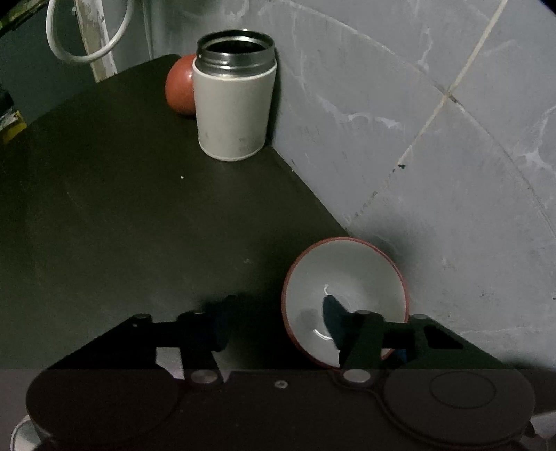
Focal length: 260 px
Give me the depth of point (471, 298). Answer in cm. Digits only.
13.6
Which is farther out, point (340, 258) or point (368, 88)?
point (340, 258)
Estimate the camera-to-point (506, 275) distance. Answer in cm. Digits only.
10.6
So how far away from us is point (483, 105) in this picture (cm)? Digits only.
8.2
